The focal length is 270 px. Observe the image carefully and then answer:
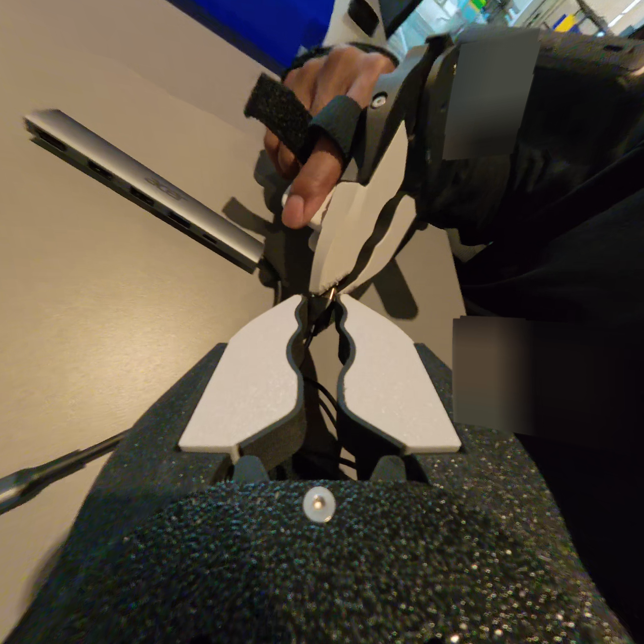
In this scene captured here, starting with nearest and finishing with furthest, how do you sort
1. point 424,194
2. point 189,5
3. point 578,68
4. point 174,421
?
point 174,421 < point 578,68 < point 424,194 < point 189,5

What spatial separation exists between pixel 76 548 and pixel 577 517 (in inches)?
11.61

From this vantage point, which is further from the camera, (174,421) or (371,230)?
(371,230)

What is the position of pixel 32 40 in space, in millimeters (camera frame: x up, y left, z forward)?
(164, 168, 157)

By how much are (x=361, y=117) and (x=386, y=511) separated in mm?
159

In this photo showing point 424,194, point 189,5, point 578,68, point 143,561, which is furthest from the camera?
point 189,5

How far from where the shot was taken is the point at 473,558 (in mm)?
44

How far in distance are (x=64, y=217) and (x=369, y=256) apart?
15.6 centimetres

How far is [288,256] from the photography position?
7.86 inches

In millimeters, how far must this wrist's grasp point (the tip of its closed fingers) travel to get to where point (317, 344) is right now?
48

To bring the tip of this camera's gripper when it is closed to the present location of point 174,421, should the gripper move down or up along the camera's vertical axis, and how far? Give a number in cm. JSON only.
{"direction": "down", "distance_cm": 3.5}

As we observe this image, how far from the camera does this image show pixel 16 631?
40mm

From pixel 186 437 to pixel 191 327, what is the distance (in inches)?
3.66

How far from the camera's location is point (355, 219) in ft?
0.42

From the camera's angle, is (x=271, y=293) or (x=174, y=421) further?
(x=271, y=293)

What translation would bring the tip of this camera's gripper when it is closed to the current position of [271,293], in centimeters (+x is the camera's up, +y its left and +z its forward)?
(0.9, 3.4, 3.7)

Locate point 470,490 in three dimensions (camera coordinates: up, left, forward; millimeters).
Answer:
(-35, -31, 56)

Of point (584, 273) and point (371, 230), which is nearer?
point (371, 230)

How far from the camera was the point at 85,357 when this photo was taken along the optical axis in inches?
4.69

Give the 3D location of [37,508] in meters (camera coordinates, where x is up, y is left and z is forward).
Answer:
(-0.067, 0.102, 0.097)

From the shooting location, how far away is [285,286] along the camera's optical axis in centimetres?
18.9

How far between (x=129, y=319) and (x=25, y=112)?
0.409ft

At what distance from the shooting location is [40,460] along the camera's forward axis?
0.10 metres

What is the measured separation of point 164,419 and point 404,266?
252 millimetres

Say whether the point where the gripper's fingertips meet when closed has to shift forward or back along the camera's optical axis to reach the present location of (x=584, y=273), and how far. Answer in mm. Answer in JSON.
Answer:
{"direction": "forward", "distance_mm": 115}

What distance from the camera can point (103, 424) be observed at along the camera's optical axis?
11.4cm

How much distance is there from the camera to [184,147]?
18.6 cm
